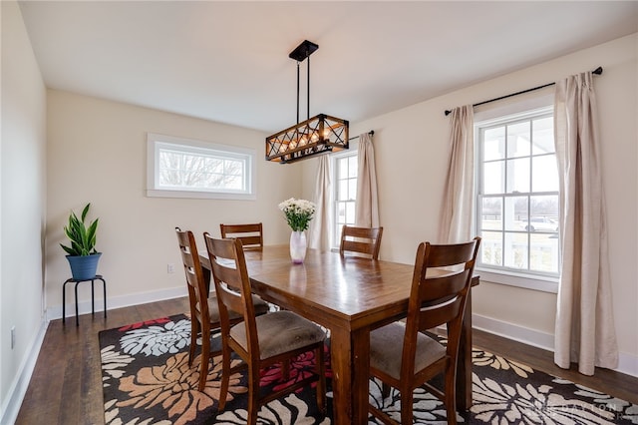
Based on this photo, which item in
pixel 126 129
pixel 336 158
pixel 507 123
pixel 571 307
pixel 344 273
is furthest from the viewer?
pixel 336 158

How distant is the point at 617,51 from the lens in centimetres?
220

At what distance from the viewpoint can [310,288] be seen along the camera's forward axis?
145 centimetres

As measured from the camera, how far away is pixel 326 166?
15.2 feet

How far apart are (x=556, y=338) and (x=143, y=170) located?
15.0 feet

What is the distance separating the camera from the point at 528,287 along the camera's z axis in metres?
2.64

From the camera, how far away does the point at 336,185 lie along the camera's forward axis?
15.5 feet

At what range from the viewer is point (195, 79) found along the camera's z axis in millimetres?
2914

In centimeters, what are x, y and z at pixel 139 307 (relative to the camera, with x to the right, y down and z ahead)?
(-215, 114, 353)

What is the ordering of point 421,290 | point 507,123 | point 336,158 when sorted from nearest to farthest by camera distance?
point 421,290 < point 507,123 < point 336,158

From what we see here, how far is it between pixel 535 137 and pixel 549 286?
1339 mm

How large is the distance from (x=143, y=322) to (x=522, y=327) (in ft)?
12.1

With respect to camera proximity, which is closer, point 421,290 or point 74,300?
point 421,290

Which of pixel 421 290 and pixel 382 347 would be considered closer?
pixel 421 290

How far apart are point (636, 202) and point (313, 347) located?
2.52 meters

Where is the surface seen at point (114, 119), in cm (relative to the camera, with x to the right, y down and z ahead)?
(-245, -112, 353)

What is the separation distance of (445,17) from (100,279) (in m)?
4.08

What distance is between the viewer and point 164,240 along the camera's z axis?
12.8 feet

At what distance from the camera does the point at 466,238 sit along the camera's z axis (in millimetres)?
2961

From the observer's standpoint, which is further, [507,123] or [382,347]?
[507,123]

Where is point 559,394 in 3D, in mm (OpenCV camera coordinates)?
(1531, 1157, 1876)

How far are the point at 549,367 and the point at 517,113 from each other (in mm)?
2137

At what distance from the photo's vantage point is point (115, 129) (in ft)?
11.6
